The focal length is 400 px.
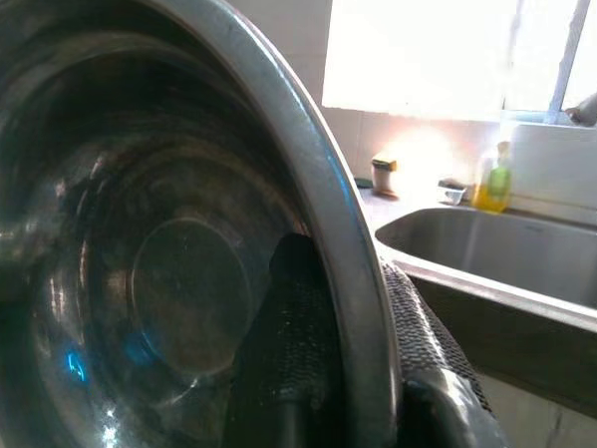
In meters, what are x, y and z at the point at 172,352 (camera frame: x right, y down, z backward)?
(-0.043, 0.044, -0.139)

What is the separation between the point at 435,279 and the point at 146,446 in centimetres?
39.5

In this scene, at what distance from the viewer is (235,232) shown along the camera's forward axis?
0.406 feet

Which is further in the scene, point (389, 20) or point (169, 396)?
point (389, 20)

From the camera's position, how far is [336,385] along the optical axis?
59 mm

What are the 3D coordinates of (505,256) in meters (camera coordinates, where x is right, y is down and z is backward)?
(0.449, 0.071, -0.880)

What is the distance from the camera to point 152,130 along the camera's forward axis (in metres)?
0.121

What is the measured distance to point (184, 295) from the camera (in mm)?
135

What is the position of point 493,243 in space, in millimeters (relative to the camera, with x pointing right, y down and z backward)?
(427, 43, -887)

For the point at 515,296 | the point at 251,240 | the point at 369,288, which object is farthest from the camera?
the point at 515,296

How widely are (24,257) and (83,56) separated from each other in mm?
75

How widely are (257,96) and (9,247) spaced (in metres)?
0.119

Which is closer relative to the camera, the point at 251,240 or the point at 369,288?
the point at 369,288

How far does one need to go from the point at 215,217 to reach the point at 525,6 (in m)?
1.073

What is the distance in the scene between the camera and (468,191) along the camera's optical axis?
0.961 metres

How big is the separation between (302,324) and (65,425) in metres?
0.123

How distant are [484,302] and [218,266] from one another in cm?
38.6

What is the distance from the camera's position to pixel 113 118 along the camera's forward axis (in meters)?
0.121

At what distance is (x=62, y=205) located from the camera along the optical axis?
13.6 centimetres

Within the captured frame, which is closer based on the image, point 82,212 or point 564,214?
point 82,212

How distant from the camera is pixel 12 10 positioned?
0.087 metres

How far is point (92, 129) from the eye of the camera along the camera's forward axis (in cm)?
12.4

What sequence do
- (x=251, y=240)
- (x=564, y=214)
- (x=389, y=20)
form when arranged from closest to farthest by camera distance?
(x=251, y=240) < (x=564, y=214) < (x=389, y=20)
